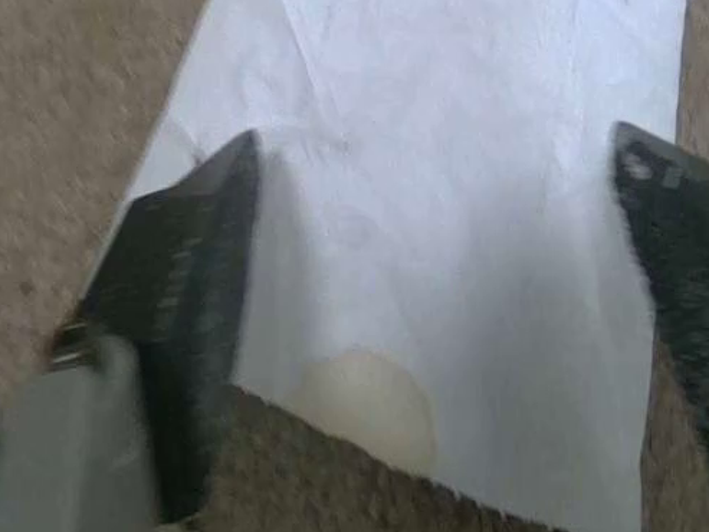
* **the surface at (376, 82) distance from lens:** 6.0in
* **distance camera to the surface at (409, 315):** 5.6in
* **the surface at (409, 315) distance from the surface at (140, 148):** 2.7in
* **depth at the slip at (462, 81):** 5.9in
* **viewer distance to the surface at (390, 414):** 5.4in
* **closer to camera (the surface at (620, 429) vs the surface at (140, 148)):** the surface at (620, 429)
